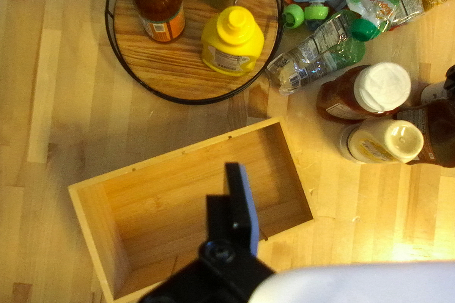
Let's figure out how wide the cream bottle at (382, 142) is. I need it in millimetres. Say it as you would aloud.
Fifty-three millimetres.
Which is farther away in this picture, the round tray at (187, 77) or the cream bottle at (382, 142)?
The round tray.
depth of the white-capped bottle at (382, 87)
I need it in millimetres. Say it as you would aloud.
Four hundred twenty-two millimetres.
